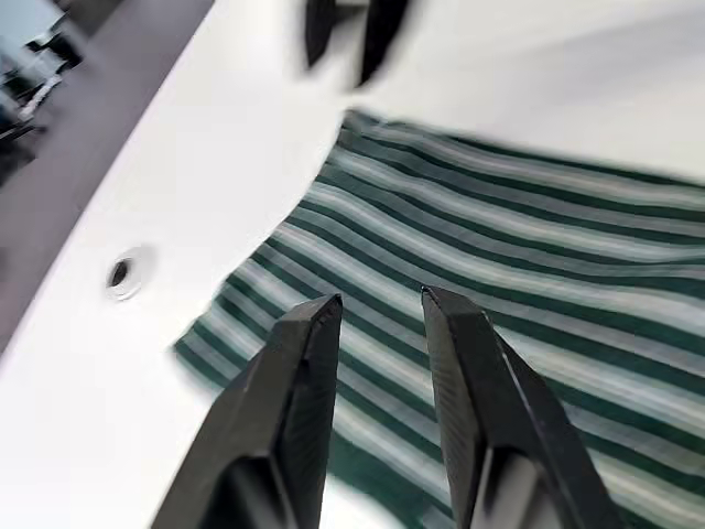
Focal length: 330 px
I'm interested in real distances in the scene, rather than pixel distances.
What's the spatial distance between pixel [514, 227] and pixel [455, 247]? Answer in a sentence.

Pixel [455, 247] lies at a distance from pixel [514, 227] of about 4.0cm.

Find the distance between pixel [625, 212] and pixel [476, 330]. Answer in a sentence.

Measured in 3D, the distance from pixel [625, 212] to pixel [476, 330] is 19.5cm.

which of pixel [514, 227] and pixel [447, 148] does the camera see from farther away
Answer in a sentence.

Checking pixel [514, 227] against pixel [447, 148], the farther from the camera turns out to be pixel [447, 148].

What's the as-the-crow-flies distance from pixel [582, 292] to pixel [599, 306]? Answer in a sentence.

Pixel [582, 292] and pixel [599, 306] sit about 1.2cm from each other.

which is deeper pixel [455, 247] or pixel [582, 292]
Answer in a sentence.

Of pixel [455, 247] and pixel [582, 292], the more remote from the camera is pixel [455, 247].

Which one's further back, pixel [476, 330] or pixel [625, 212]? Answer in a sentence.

Of pixel [476, 330] and pixel [625, 212], the one with the larger depth is pixel [625, 212].

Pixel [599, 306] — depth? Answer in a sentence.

Pixel [599, 306] lies at roughly 17.6cm from the camera.

